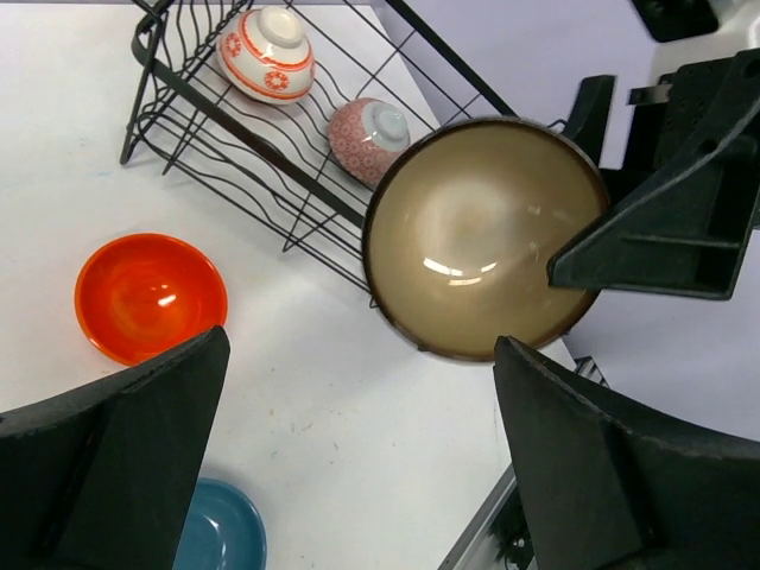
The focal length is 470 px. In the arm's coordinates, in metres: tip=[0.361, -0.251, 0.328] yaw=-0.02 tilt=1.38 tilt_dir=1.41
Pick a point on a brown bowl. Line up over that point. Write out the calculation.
Brown bowl: at (476, 207)
Going straight down, the gripper lands at: (150, 443)
Gap right in the picture ≈ 0.071 m
Gap up in the picture ≈ 0.088 m
Picture right, in the arm's axes = (cos(yaw), sin(yaw)) = (cos(-0.02), sin(-0.02)) = (1.000, -0.020)
Picture up, in the arm's axes = (-sin(yaw), cos(yaw)) = (0.020, 1.000)
Move = gap right * picture right + gap up * picture up = 0.071 * (1.000, -0.020) + 0.088 * (0.020, 1.000) = (0.073, 0.087) m
Goal = tip + move = (0.361, -0.251) + (0.073, 0.087) = (0.434, -0.164) m
Distance to move = sqrt(0.073^2 + 0.087^2) = 0.114 m
Lined up already (within 0.02 m)? 0.114 >= 0.02, so no
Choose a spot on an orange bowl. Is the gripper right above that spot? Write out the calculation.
Orange bowl: at (149, 293)
Going straight down, the gripper lands at: (150, 443)
Gap right in the picture ≈ -0.031 m
Gap up in the picture ≈ 0.114 m
Picture right, in the arm's axes = (cos(yaw), sin(yaw)) = (cos(-0.02), sin(-0.02)) = (1.000, -0.020)
Picture up, in the arm's axes = (-sin(yaw), cos(yaw)) = (0.020, 1.000)
Move = gap right * picture right + gap up * picture up = -0.031 * (1.000, -0.020) + 0.114 * (0.020, 1.000) = (-0.029, 0.115) m
Goal = tip + move = (0.361, -0.251) + (-0.029, 0.115) = (0.332, -0.136) m
Distance to move = sqrt((-0.029)^2 + 0.115^2) = 0.119 m
Lined up (within 0.02 m)? 0.119 >= 0.02, so no
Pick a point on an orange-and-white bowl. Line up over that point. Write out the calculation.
Orange-and-white bowl: at (265, 52)
Going straight down, the gripper lands at: (150, 443)
Gap right in the picture ≈ 0.012 m
Gap up in the picture ≈ 0.388 m
Picture right, in the arm's axes = (cos(yaw), sin(yaw)) = (cos(-0.02), sin(-0.02)) = (1.000, -0.020)
Picture up, in the arm's axes = (-sin(yaw), cos(yaw)) = (0.020, 1.000)
Move = gap right * picture right + gap up * picture up = 0.012 * (1.000, -0.020) + 0.388 * (0.020, 1.000) = (0.020, 0.388) m
Goal = tip + move = (0.361, -0.251) + (0.020, 0.388) = (0.381, 0.137) m
Distance to move = sqrt(0.020^2 + 0.388^2) = 0.389 m
Lined up already (within 0.02 m)? 0.389 >= 0.02, so no
